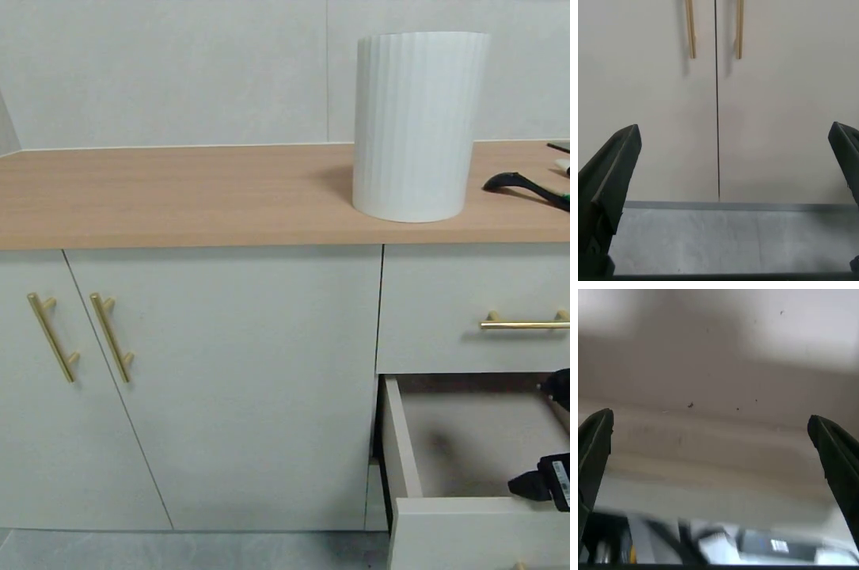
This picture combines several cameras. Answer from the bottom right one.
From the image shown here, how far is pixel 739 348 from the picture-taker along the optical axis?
276 mm

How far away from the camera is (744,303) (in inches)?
10.55

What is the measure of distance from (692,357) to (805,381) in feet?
0.407

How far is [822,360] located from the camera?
0.281 m

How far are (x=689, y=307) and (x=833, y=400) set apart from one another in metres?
0.182

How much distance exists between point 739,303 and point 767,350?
5.6 cm

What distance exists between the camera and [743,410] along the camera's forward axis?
0.933 ft

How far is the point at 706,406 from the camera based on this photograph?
284mm

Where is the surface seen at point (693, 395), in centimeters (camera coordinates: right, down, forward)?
(-2.8, -3.7, 28.2)

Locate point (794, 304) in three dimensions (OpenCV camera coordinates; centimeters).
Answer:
(7.7, -12.8, 27.0)

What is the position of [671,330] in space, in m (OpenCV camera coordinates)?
(-0.050, -0.106, 0.271)

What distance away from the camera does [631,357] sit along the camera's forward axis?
0.274 m

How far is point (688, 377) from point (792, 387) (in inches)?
4.46

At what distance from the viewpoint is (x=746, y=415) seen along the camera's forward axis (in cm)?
28.5

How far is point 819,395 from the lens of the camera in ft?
0.939

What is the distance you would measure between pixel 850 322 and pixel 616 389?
0.256 m

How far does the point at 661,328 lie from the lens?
0.270 m

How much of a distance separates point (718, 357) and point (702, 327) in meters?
0.036
